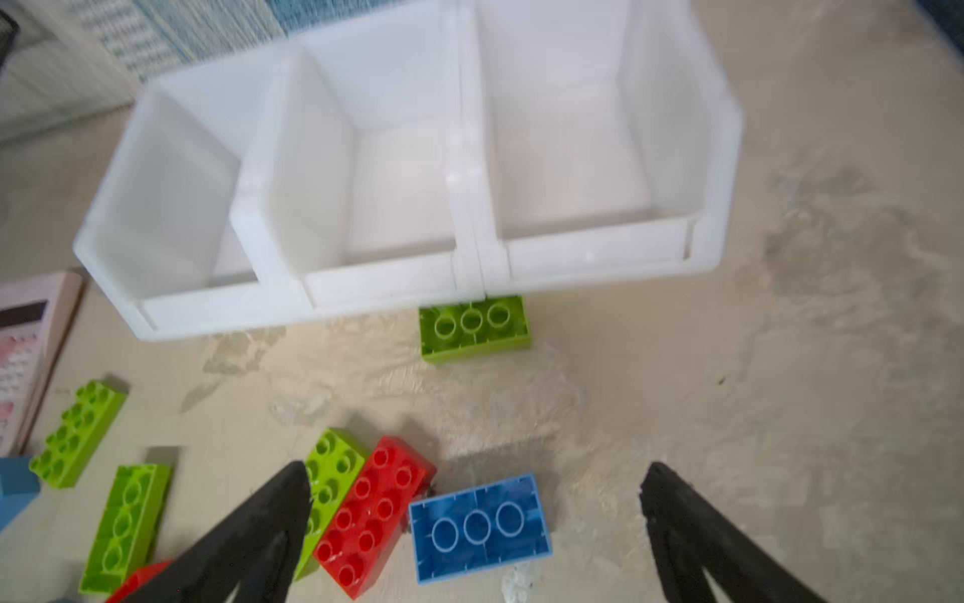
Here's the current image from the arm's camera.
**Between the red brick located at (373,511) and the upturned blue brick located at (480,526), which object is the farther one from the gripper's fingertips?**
the red brick

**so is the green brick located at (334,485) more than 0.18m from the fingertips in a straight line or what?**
no

